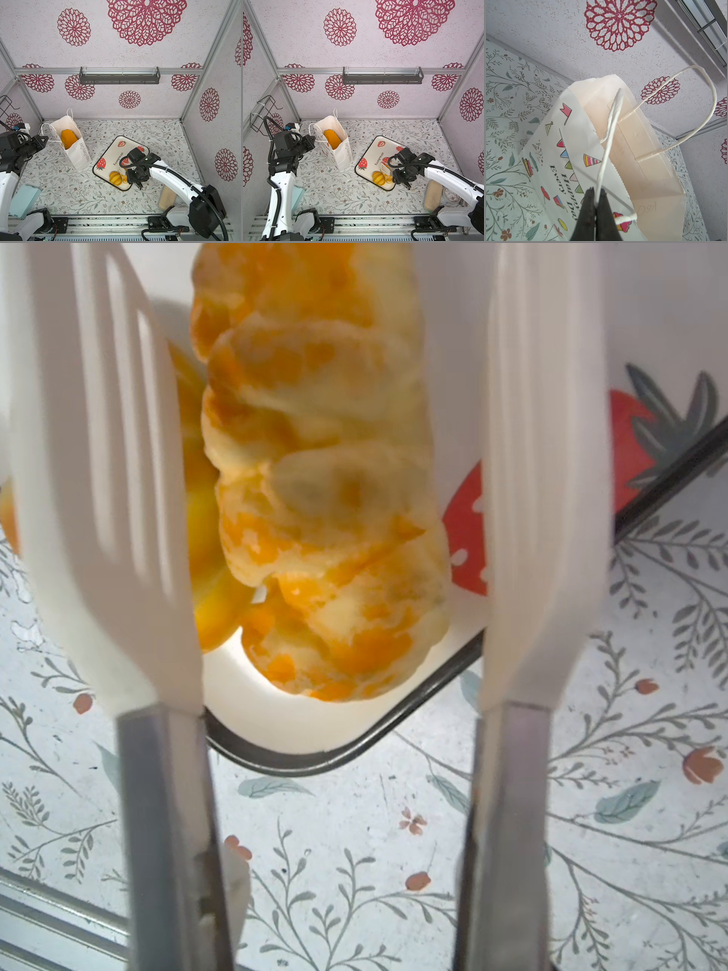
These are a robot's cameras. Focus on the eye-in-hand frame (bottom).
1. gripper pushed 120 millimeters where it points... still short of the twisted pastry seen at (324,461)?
Nope
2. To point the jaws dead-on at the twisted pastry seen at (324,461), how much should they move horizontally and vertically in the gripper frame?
Left by 3 millimeters / up by 70 millimeters
